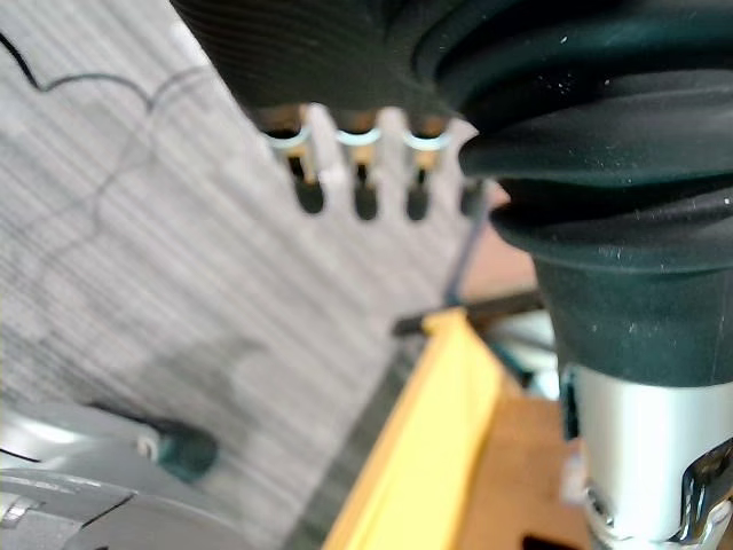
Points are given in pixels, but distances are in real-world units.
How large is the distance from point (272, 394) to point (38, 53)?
0.600 metres

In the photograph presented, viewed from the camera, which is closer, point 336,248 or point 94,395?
point 94,395

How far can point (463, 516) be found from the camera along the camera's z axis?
499 millimetres

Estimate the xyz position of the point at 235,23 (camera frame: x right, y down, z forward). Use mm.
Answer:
(-28, -51, 68)

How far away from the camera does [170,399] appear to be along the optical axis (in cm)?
49.8

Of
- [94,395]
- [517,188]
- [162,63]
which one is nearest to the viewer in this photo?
[517,188]

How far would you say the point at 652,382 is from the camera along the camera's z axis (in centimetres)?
5.3

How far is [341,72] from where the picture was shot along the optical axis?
0.249 feet

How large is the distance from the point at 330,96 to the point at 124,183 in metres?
0.577

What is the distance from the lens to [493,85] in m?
0.055

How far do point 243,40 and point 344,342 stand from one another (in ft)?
2.146

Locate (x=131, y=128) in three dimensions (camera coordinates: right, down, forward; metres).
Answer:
(-0.381, -0.242, 0.538)

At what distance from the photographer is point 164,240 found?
53.7cm

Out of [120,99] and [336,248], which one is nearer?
[120,99]

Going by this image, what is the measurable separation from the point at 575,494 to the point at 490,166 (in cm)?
51.9

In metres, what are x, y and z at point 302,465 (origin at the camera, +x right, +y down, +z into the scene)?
(-0.127, 0.309, 0.595)

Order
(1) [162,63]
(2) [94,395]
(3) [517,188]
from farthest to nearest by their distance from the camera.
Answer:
(1) [162,63]
(2) [94,395]
(3) [517,188]

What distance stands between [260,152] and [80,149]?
276mm

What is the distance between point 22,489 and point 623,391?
0.863 feet

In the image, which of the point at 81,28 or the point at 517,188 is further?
the point at 81,28

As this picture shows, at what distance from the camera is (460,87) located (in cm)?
6.0

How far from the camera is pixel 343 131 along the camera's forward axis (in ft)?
0.375

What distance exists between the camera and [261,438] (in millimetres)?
565
